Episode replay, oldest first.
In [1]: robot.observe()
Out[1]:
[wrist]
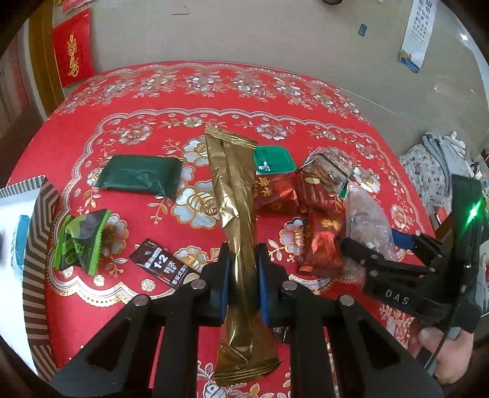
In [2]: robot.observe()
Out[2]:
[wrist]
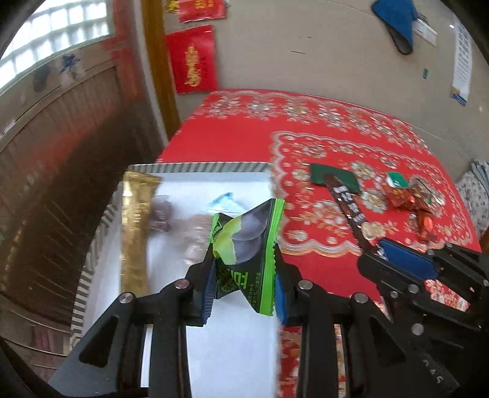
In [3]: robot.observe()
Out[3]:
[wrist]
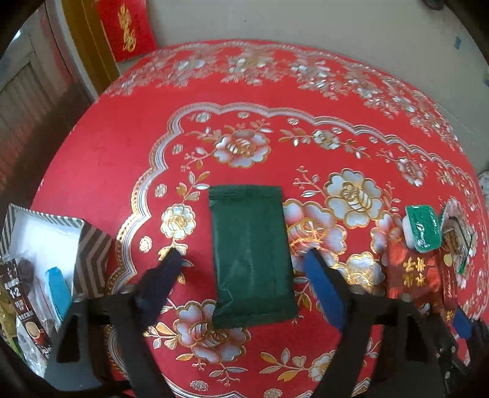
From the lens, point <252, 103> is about 190 millimetres away.
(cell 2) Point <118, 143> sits 448 millimetres from the camera.
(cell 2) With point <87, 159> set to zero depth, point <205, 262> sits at -241 millimetres.
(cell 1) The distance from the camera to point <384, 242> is 147 millimetres.
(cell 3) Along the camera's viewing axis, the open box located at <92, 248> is 97 millimetres out.
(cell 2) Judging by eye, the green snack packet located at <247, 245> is 97 millimetres from the camera.
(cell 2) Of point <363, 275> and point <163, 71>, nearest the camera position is point <363, 275>.
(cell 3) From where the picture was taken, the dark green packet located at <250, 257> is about 112 millimetres away.
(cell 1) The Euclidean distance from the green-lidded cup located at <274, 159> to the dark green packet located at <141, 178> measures 148 millimetres.
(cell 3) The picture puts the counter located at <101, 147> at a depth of 173 millimetres.
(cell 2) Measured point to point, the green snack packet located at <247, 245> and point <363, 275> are 88 millimetres apart.
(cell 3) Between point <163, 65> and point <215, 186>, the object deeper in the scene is point <163, 65>.
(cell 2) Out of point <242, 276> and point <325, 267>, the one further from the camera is point <325, 267>.
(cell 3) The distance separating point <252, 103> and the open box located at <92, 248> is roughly 205 millimetres.
